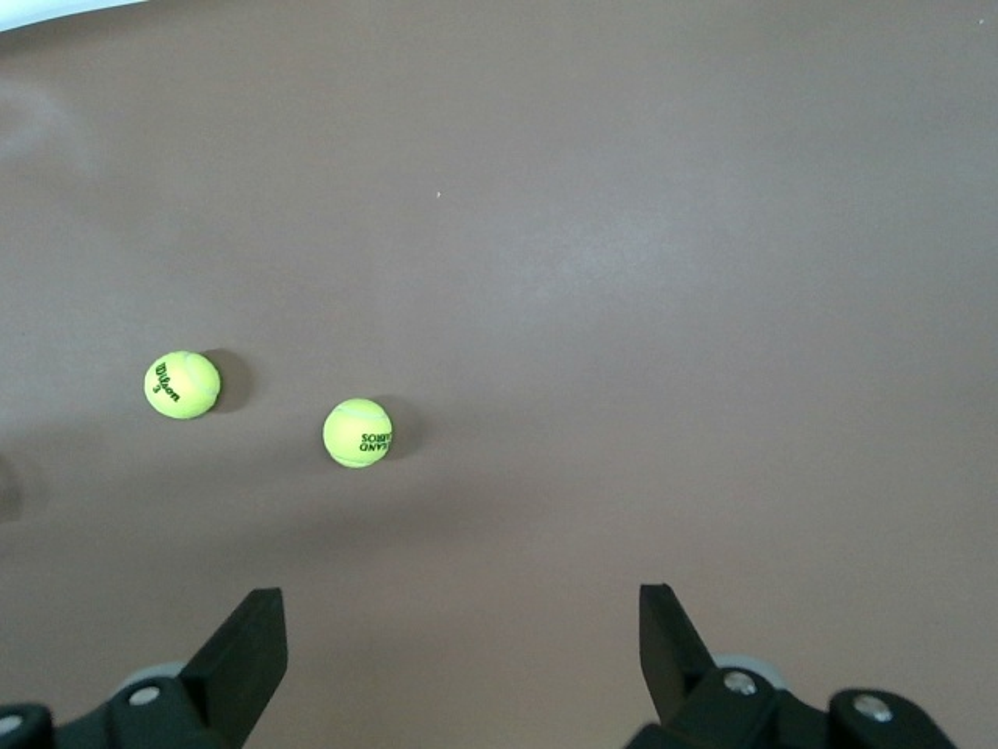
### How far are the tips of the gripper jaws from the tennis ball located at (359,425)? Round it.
45cm

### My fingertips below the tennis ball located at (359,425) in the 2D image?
yes

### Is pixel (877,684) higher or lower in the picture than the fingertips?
lower

